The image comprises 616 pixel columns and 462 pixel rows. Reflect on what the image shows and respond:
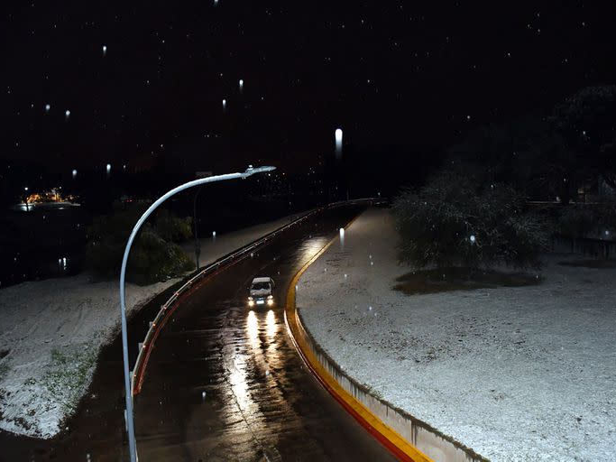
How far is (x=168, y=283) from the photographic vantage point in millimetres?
39719

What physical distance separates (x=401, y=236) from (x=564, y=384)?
64.4 feet

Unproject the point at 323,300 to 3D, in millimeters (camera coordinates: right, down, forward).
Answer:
(869, 3948, 30374)

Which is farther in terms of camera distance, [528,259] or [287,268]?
[287,268]

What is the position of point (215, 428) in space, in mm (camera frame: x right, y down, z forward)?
(-2571, 5451, 14620)

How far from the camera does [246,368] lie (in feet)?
64.8

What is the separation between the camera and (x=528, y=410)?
13193 mm

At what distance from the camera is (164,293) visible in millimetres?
34402

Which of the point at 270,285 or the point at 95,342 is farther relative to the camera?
the point at 270,285

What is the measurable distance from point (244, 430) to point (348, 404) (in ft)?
10.5

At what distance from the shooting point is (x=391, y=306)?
2699cm

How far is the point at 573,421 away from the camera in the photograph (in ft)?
40.4

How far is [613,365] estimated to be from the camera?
620 inches

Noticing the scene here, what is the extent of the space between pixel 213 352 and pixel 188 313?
7985mm

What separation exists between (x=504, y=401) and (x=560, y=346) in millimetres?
5392

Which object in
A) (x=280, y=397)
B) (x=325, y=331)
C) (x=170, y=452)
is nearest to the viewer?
(x=170, y=452)

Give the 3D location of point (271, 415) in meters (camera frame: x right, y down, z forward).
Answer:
(-1.04, 5.32, 15.30)

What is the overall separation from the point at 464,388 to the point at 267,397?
6008 mm

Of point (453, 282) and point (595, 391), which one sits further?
point (453, 282)

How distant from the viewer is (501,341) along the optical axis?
19.3 metres

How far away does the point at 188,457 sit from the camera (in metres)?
13.0

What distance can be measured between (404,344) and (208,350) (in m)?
8.15

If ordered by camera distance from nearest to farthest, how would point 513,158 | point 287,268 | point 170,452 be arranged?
point 170,452 < point 287,268 < point 513,158
